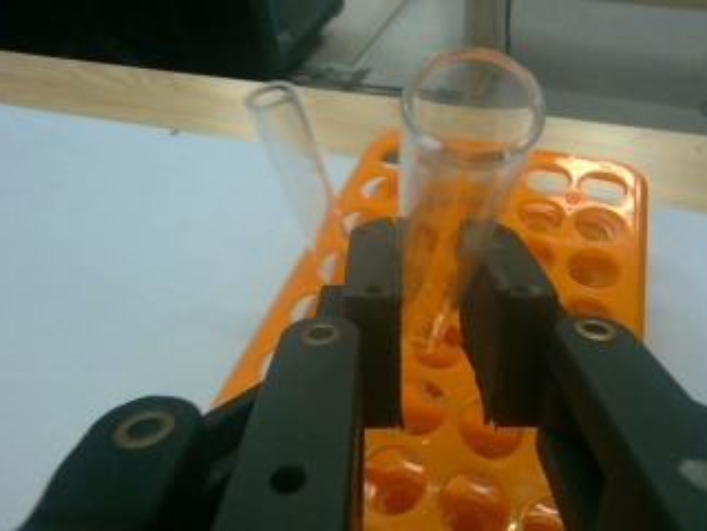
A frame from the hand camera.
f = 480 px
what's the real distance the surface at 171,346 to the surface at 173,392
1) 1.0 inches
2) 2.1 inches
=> 1) 1.0 inches
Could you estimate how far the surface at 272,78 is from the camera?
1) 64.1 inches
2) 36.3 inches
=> 1) 64.1 inches
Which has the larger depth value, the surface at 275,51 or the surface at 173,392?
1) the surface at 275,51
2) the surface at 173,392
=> 1) the surface at 275,51
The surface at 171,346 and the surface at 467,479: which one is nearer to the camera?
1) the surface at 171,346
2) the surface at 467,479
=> 2) the surface at 467,479
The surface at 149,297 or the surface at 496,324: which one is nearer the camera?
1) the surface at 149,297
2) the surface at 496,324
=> 2) the surface at 496,324
